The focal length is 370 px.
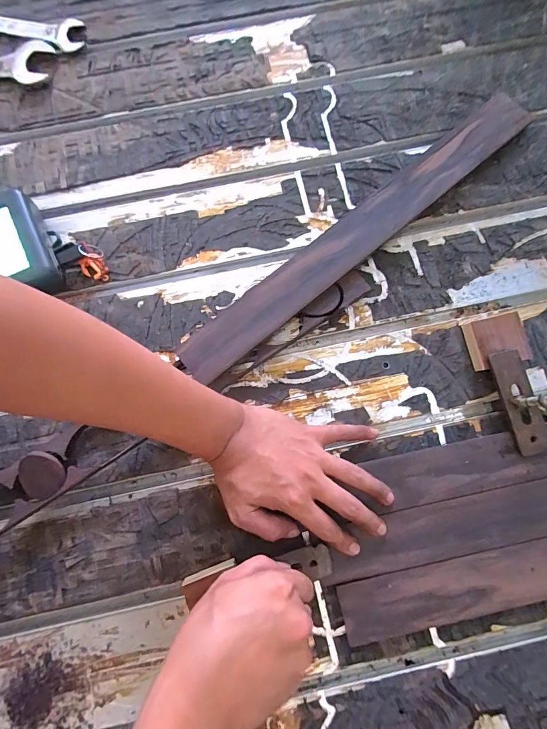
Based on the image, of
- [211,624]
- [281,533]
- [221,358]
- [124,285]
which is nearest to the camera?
[211,624]

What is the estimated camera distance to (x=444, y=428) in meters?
0.36

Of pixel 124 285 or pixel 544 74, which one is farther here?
pixel 544 74

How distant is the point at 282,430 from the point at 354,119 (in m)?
0.36

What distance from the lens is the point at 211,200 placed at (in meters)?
0.41

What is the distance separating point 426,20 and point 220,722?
2.299ft

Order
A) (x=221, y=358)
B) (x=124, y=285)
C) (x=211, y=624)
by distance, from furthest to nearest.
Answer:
1. (x=124, y=285)
2. (x=221, y=358)
3. (x=211, y=624)

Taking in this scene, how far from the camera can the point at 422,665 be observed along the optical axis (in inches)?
13.00

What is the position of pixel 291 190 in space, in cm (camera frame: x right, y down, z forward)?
(2.0, -19.2, 41.2)

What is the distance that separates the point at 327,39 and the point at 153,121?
0.23 m

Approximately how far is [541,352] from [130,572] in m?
0.45

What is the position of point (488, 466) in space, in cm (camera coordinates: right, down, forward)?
(20.1, 9.5, 34.7)

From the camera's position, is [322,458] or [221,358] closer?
[322,458]

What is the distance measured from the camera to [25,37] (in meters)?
0.44

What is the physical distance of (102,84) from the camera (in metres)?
0.43

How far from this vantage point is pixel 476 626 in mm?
333

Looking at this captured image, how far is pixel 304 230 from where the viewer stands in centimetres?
40.4

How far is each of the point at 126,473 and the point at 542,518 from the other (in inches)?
15.21

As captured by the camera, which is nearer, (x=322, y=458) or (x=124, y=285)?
(x=322, y=458)

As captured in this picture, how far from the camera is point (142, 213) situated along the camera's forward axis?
0.41 m

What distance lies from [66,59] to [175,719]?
63.4cm

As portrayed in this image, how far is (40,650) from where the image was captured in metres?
0.33

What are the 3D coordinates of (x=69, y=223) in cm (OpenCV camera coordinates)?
(-22.0, -15.2, 40.2)
